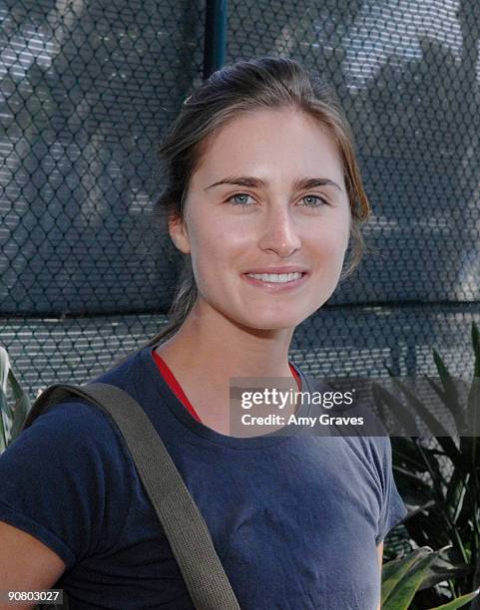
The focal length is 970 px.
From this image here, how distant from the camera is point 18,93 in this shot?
11.0 ft

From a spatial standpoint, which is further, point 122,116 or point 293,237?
point 122,116

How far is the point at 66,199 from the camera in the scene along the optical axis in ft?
11.4

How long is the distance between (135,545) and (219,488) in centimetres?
12

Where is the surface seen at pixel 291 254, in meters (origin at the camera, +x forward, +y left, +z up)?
(1.27, -0.07, 0.07)

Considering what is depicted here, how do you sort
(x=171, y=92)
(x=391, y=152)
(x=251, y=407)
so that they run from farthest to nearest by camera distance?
(x=391, y=152), (x=171, y=92), (x=251, y=407)

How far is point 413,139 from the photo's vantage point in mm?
4566

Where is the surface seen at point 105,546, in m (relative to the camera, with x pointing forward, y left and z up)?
(1.11, 0.15, -0.28)

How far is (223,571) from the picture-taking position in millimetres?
1099

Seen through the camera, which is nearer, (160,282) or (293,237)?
(293,237)

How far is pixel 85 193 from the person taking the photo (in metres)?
3.53

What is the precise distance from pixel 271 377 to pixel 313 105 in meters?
0.40

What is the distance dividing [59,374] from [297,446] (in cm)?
236

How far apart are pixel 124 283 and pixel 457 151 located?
6.55 feet

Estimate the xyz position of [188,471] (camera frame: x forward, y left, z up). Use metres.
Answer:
(1.16, 0.06, -0.20)

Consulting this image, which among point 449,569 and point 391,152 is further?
point 391,152

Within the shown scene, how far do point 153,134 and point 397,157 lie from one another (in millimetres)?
1356

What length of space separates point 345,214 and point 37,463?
559mm

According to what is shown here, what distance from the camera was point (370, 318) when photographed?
4.45 metres

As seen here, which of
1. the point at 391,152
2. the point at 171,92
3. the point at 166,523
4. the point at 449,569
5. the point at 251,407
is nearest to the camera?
the point at 166,523

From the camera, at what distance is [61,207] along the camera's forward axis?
11.4ft

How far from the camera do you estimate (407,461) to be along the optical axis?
3537 mm

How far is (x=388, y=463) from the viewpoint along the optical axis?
1.45 m
